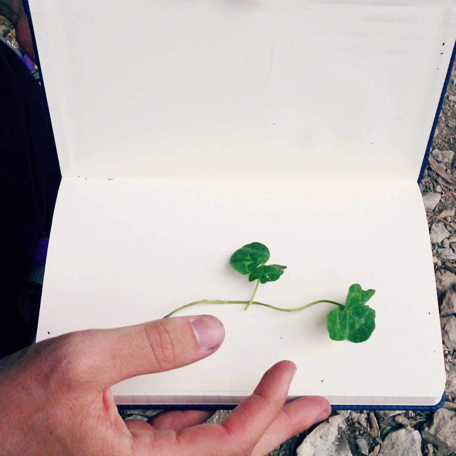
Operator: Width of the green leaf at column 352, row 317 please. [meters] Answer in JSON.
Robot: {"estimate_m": 0.023}
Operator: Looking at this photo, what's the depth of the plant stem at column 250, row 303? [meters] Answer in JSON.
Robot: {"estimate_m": 0.328}
